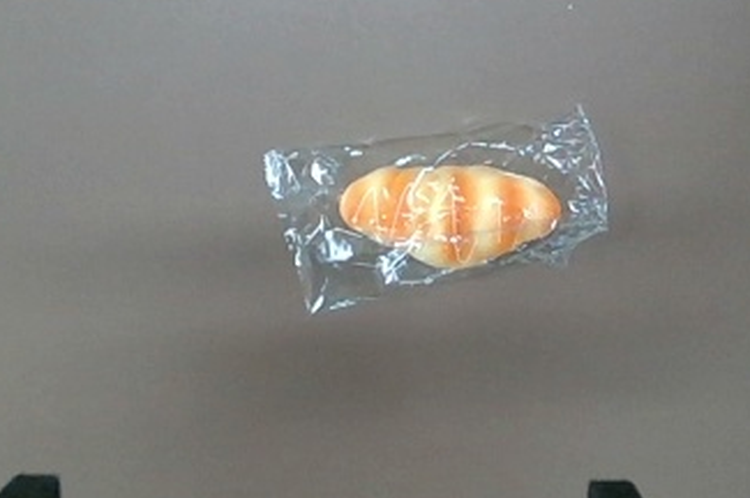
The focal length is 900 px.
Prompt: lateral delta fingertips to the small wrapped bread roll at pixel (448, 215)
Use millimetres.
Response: 54 millimetres to the right

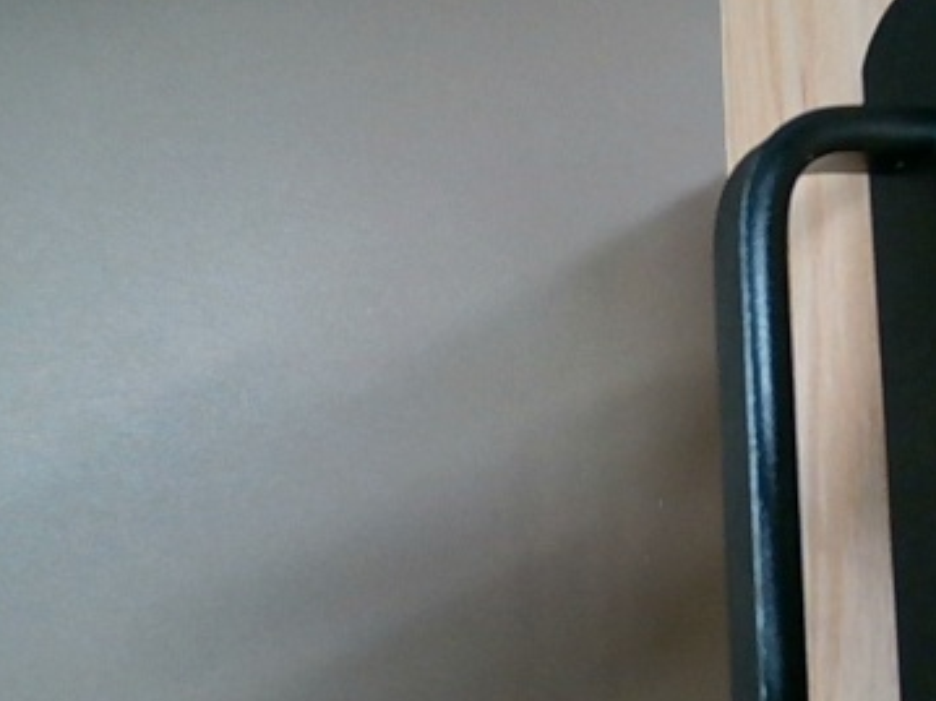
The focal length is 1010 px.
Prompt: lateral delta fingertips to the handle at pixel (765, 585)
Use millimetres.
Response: 39 millimetres to the right

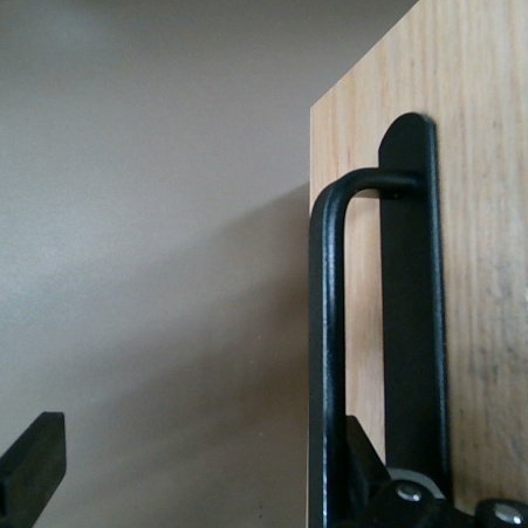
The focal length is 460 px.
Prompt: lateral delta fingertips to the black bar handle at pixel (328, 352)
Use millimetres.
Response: 42 millimetres to the right

